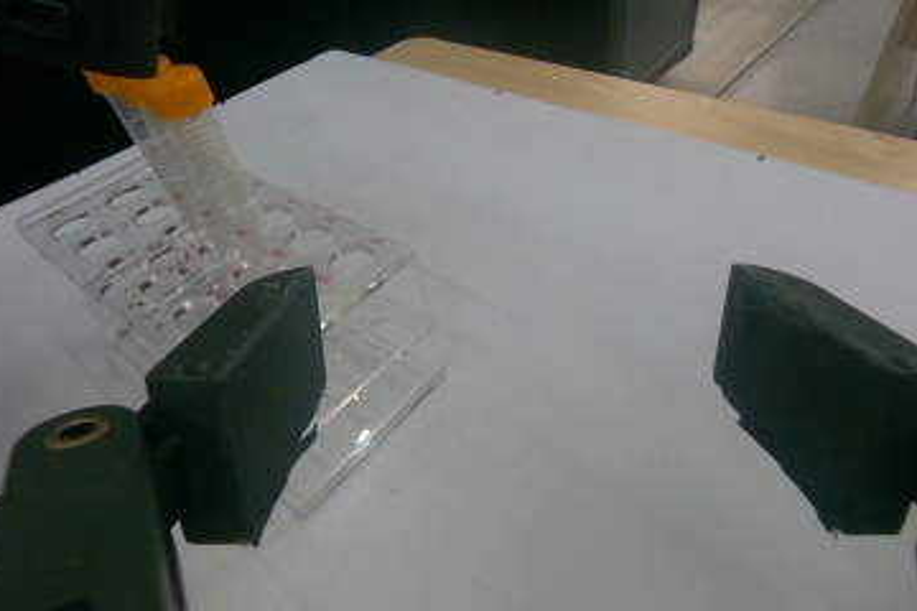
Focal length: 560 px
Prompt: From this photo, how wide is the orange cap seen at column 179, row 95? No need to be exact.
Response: 21 millimeters

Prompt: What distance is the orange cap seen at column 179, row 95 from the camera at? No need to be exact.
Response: 186 millimeters

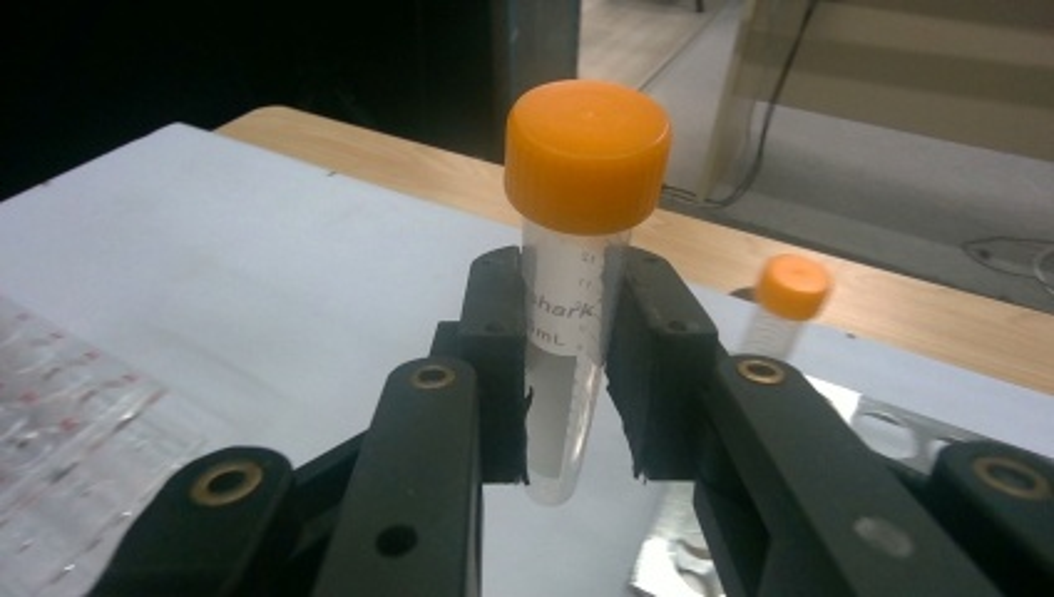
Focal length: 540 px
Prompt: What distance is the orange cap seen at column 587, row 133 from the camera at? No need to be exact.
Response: 60 millimeters

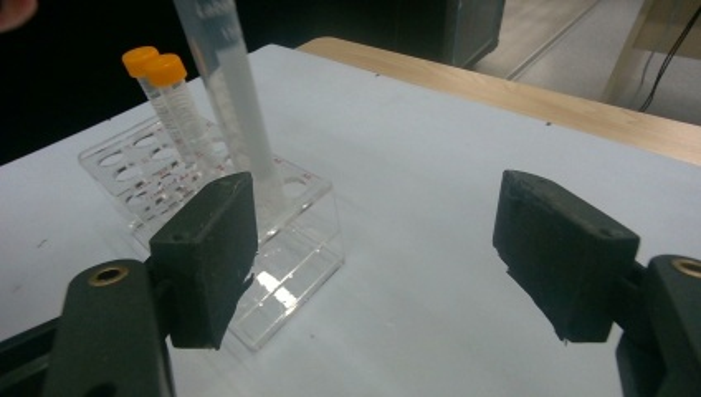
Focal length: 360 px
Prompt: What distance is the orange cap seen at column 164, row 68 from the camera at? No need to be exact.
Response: 202 millimeters

